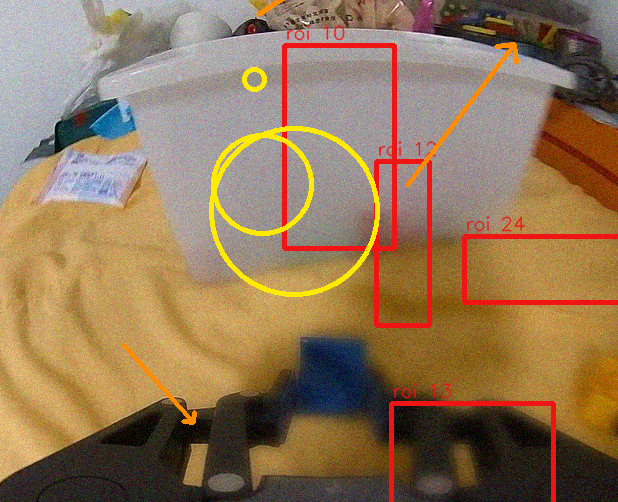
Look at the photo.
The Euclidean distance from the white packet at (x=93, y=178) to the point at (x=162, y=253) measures 0.172 meters.
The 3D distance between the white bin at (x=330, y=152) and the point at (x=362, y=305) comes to 0.090 meters.
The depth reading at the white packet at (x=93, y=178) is 0.334 meters.
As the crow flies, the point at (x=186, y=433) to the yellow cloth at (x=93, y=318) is 0.159 meters.
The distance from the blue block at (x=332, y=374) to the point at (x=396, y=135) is 0.136 meters.
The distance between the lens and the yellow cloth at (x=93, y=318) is 0.200 meters.
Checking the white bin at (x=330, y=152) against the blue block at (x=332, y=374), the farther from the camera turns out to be the white bin.
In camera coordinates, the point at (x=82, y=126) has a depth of 0.417 meters.
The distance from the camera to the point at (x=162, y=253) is 0.254 meters.
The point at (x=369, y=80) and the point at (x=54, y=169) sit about 0.381 meters from each other.
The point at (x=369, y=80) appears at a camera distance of 0.168 meters.
